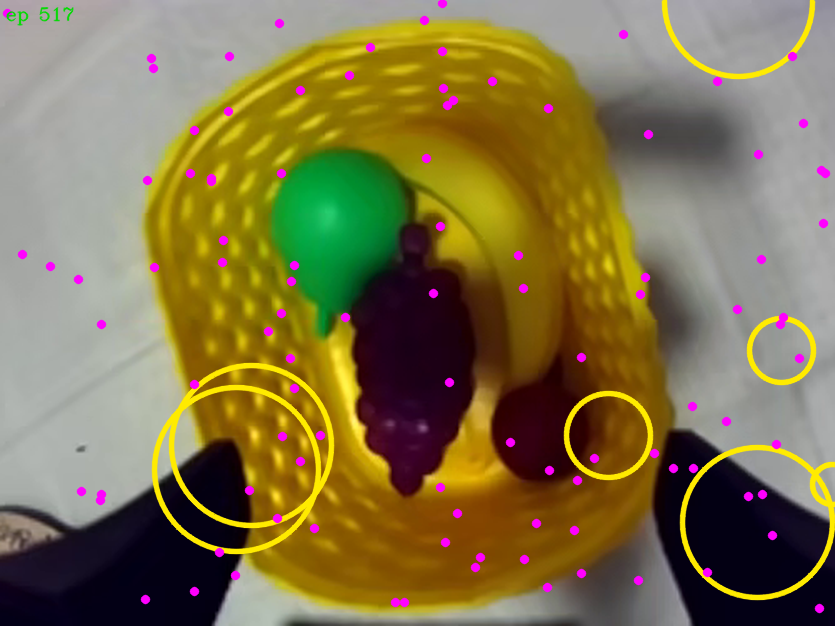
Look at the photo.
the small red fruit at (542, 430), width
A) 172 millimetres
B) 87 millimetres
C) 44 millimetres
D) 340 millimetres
C
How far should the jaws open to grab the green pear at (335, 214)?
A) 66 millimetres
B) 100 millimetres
A
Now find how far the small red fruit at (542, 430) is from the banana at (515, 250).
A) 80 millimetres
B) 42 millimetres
A
